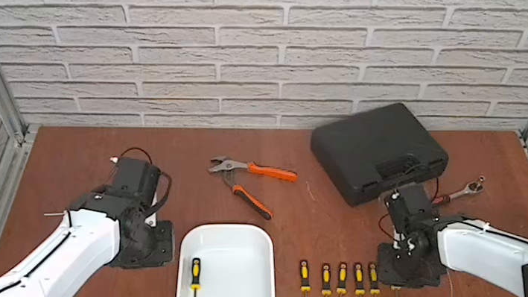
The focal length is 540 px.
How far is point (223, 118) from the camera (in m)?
1.247
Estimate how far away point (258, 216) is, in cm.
106.9
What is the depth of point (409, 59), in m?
1.128
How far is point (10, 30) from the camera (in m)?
1.072
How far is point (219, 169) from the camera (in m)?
1.146
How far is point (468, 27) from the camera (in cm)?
106.8
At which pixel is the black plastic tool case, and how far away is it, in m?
(366, 154), 1.127 m
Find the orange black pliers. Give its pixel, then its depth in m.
(228, 166), 1.150 m
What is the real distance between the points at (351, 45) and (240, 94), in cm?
26.1
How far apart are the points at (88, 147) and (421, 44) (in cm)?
74.9
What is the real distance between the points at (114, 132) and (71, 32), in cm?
24.4
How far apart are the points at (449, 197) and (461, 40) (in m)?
0.318
